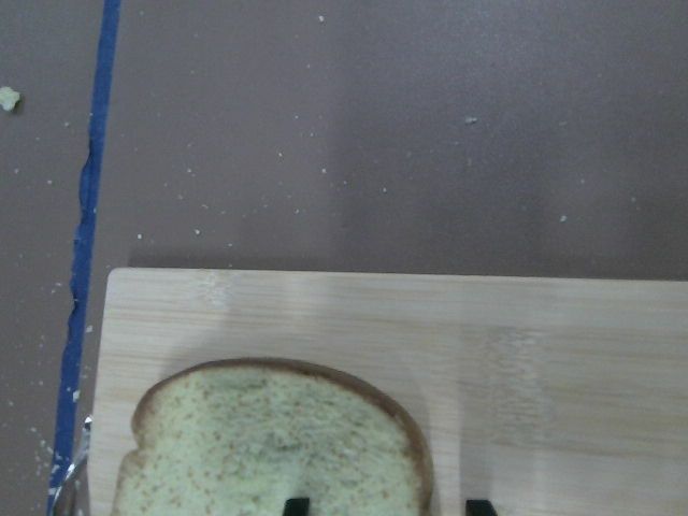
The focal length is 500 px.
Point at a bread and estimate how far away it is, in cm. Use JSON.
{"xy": [269, 441], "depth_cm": 16.2}
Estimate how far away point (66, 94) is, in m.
0.24
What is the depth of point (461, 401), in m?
0.17
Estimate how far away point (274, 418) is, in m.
0.16
